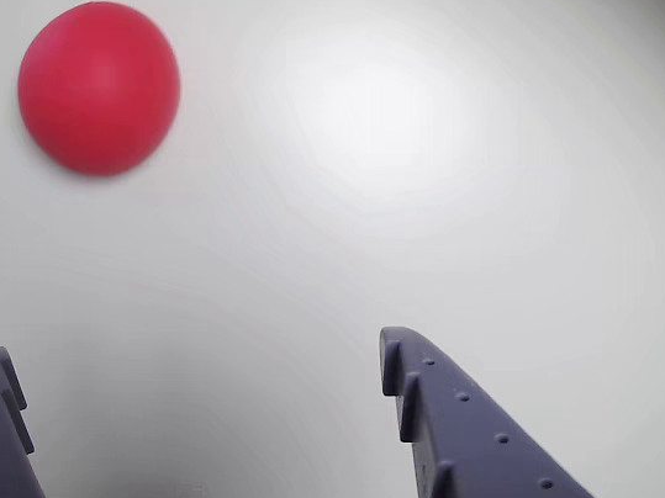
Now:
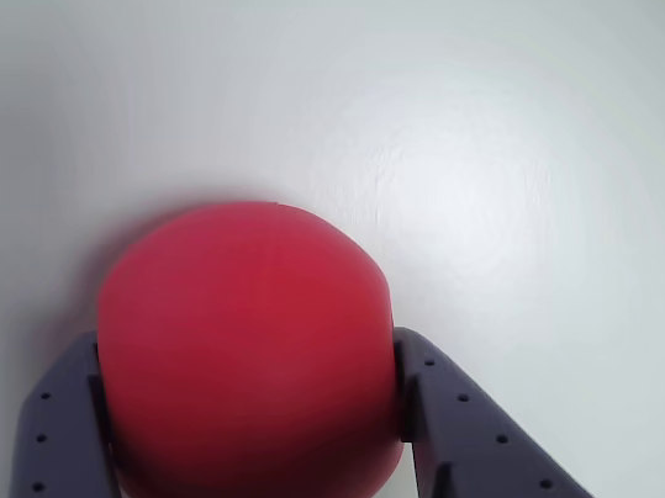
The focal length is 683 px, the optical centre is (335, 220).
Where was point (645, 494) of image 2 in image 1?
[419, 191]
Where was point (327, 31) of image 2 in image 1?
out of view
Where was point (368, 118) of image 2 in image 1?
out of view
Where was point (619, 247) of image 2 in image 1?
[355, 34]
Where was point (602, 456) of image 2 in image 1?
[377, 165]
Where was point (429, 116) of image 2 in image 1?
out of view
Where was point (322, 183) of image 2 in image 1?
[180, 29]
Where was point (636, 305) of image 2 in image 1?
[375, 66]
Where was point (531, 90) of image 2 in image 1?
out of view
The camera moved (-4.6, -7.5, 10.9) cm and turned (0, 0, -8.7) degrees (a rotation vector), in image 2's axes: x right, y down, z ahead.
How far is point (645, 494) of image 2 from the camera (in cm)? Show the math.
Match in image 1: (419, 191)
Lens distortion: too large to triangulate
Depth ≈ 13.9 cm
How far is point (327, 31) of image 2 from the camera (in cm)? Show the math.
Match in image 1: out of view, so can't triangulate
Depth ≈ 13.7 cm
